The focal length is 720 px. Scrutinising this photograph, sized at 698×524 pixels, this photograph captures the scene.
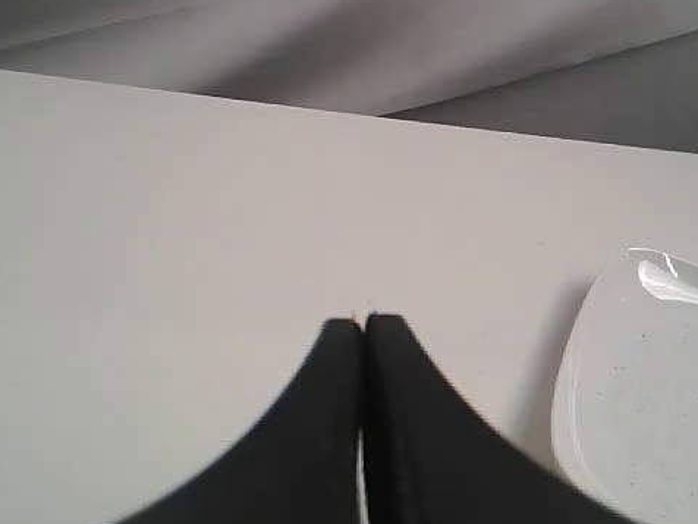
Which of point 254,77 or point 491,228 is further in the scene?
point 254,77

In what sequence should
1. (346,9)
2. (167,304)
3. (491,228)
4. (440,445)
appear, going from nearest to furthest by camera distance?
(440,445), (167,304), (491,228), (346,9)

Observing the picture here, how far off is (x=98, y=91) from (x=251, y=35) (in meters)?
0.181

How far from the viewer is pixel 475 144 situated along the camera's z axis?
60.6 centimetres

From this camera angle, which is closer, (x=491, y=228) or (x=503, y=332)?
(x=503, y=332)

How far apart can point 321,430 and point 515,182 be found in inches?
19.70

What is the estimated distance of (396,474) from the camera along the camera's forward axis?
2.93 inches

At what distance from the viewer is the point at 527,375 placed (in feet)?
1.271

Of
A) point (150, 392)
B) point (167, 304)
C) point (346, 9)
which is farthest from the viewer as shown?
point (346, 9)

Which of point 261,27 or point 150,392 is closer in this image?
point 150,392

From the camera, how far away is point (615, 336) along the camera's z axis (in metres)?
0.414

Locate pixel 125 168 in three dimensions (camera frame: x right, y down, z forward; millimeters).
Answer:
(-163, -69, 525)

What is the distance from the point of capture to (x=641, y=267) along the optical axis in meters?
0.461

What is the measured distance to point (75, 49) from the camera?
734mm

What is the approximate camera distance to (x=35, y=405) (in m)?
0.344

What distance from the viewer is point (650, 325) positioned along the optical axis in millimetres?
425

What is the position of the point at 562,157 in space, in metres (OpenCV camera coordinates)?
(0.179, -0.087, 0.600)

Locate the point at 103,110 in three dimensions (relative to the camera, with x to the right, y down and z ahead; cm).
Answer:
(-20.4, -12.6, 59.8)

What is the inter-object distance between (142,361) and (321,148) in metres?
0.260

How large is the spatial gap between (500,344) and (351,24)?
44.6 cm

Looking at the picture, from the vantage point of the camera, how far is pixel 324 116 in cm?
62.7

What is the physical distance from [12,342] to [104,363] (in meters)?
0.050

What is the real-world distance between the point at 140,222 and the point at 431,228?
194 mm
